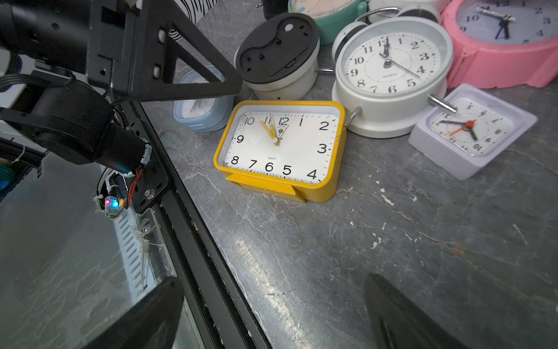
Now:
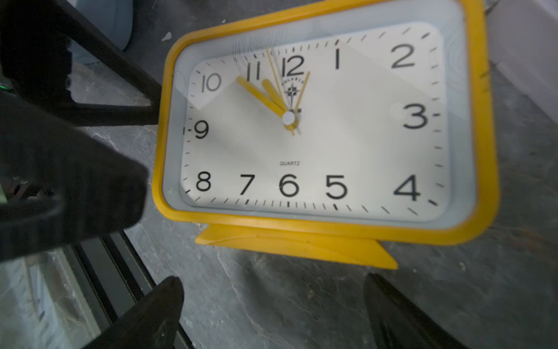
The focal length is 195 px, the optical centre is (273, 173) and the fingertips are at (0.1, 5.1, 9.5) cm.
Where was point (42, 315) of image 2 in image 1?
[145, 287]
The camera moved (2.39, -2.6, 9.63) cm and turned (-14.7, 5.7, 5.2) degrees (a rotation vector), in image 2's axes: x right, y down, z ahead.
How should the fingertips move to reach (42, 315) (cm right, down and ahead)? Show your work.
Same point in image 1: (145, 287)
Lens distortion: small
With the camera's turn undone = (145, 287) rotated by (14.7, -5.7, -5.2) degrees = (141, 243)
Shift in x = 141 - 42 = 99 px
Pixels from centre = 141 - 273 = -132 px
Depth = (focal length * move right - pixels from centre * move ahead) / shift = (195 * 2.39 - (-132) * 9.63) / 99 = (466.05 - (-1271.16)) / 99 = 1737.21 / 99 = 17.5 cm
Right of the camera: about -20.8 cm
Down from the camera: about 11.9 cm
From the fingertips = (right, down, depth) - fingertips = (-20.8, 11.9, 17.5) - (0.1, 5.1, 9.5) = (-20.9, 6.8, 8.0) cm
Between the fingers? no
